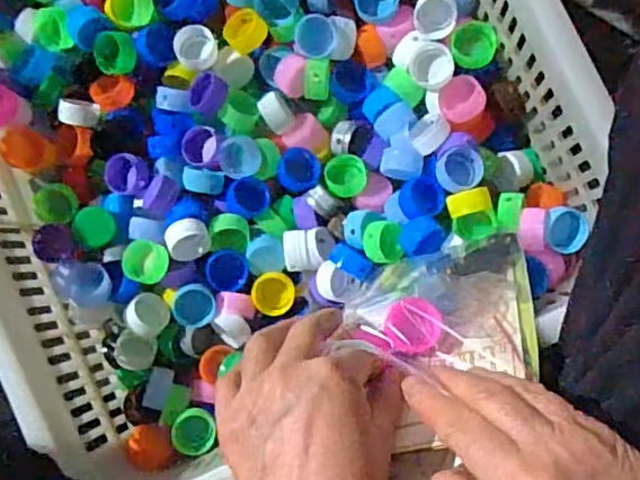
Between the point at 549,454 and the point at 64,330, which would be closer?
the point at 549,454

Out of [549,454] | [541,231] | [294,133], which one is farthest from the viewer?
[294,133]

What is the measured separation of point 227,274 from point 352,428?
0.747 ft

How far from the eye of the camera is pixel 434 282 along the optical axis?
423 mm

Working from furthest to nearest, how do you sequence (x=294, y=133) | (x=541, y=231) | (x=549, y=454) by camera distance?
(x=294, y=133) → (x=541, y=231) → (x=549, y=454)

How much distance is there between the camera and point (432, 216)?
0.485 m

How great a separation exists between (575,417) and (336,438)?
10.5 centimetres

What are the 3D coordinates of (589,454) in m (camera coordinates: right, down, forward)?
(0.104, 0.083, 0.248)

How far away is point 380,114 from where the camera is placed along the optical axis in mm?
507

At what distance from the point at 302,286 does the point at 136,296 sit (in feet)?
0.423

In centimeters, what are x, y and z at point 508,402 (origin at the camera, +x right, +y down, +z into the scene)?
(8.1, 7.0, 27.5)

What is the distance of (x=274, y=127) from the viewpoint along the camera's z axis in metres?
0.512

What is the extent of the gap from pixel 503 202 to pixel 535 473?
0.271 m

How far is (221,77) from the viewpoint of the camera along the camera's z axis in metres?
0.503

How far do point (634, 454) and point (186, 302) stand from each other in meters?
0.334

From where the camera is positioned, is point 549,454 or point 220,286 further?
point 220,286

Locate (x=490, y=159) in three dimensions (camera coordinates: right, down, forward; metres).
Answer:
(0.134, -0.063, 0.504)

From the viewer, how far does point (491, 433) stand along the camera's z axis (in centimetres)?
26.6

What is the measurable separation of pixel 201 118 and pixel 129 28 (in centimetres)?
8.7

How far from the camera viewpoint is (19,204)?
1.653 feet

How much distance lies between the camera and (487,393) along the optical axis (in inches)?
11.15

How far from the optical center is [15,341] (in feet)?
1.423
